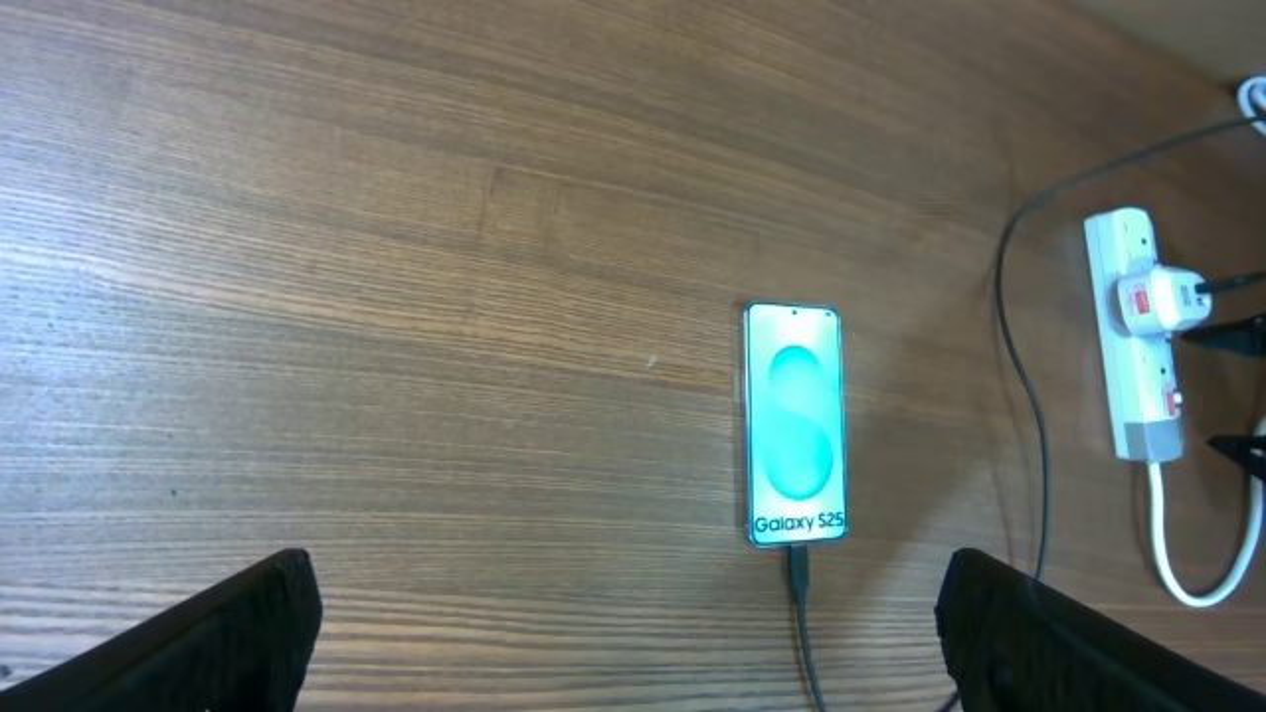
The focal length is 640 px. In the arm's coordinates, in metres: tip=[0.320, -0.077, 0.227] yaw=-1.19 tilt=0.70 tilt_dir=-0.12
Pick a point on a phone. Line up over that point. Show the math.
Phone: at (794, 333)
Going straight down, the gripper lands at: (448, 488)
Offset right in the picture ≈ 0.201 m
Offset up in the picture ≈ 0.093 m
Picture right, in the arm's axes = (cos(yaw), sin(yaw)) = (cos(-1.19), sin(-1.19)) = (0.372, -0.928)
Picture up, in the arm's axes = (-sin(yaw), cos(yaw)) = (0.928, 0.372)
Move = offset right · picture right + offset up · picture up = 0.201 · (0.372, -0.928) + 0.093 · (0.928, 0.372) = (0.161, -0.152) m
New position = tip + move = (0.320, -0.077) + (0.161, -0.152) = (0.481, -0.229) m
Distance to move = √(0.161² + (-0.152)²) = 0.221 m
Already lined up (within 0.02 m)? 0.221 ≥ 0.02, so no
